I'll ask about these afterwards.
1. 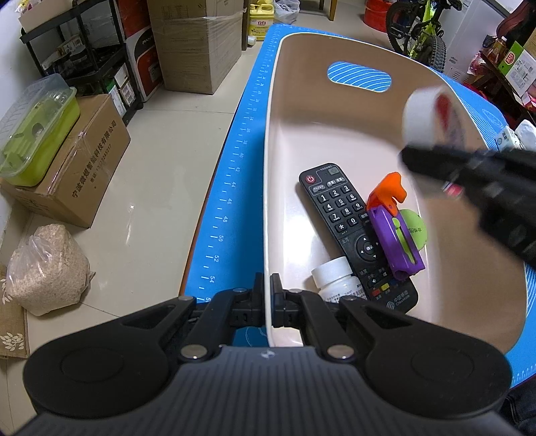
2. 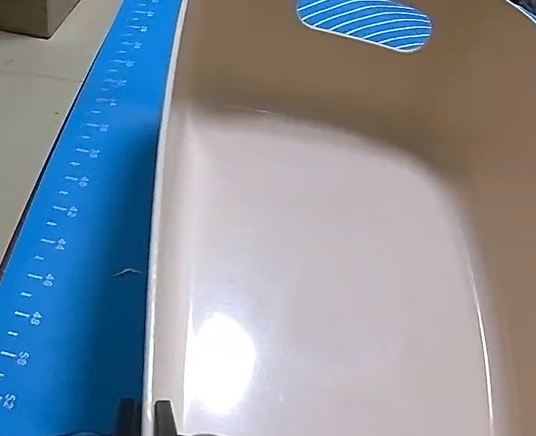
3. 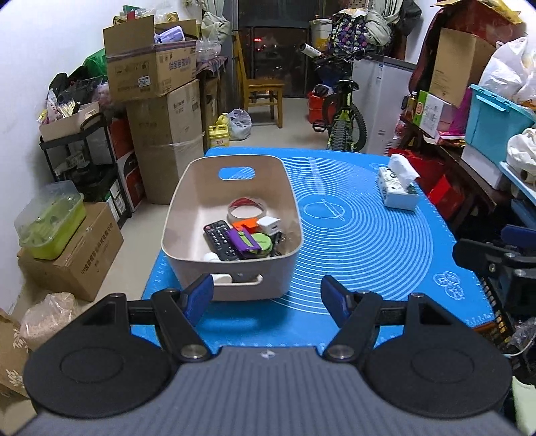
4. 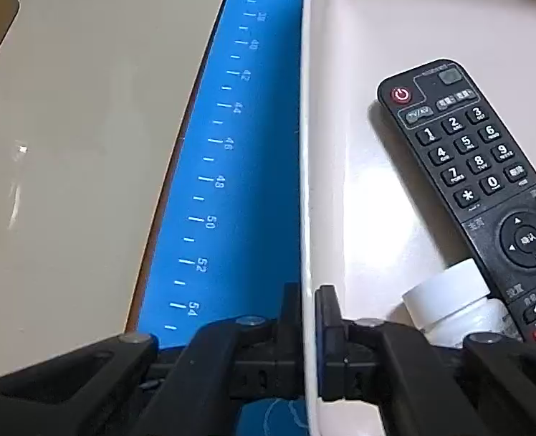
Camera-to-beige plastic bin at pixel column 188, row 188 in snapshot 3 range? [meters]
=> Maybe 0.487 m.
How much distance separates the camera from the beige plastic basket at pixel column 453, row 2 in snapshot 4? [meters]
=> That's 0.276 m.
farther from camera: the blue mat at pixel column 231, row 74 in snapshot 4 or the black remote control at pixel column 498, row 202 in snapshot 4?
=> I think the blue mat.
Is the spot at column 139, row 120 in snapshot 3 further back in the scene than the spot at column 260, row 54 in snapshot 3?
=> no
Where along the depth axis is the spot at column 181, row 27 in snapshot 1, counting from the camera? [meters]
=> That's 0.666 m.
